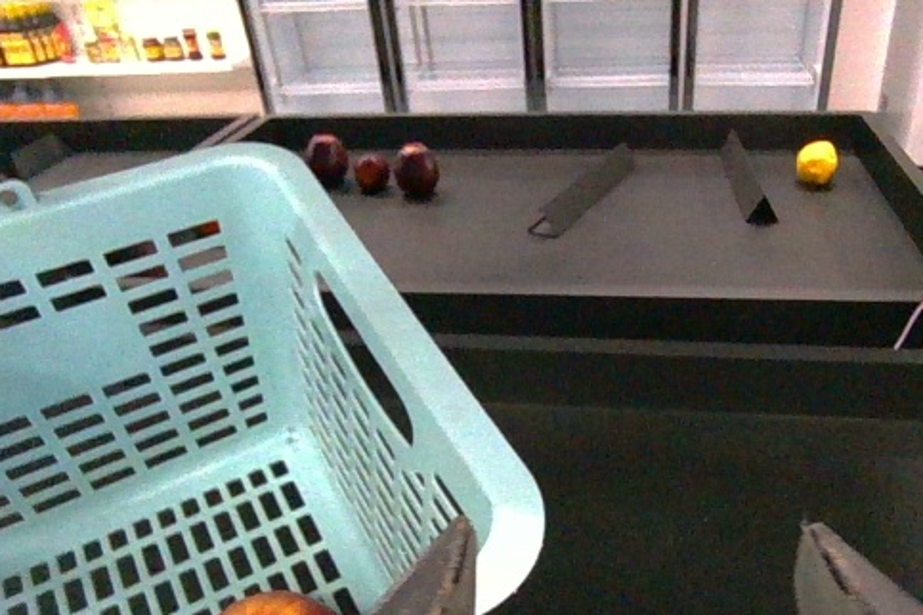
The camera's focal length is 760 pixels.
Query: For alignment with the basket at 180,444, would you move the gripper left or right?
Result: left
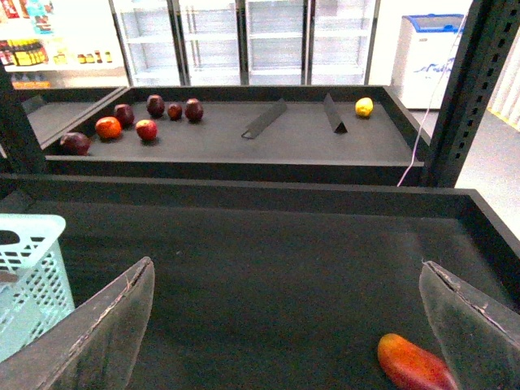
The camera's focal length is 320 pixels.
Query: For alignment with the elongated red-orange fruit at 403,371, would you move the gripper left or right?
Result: right
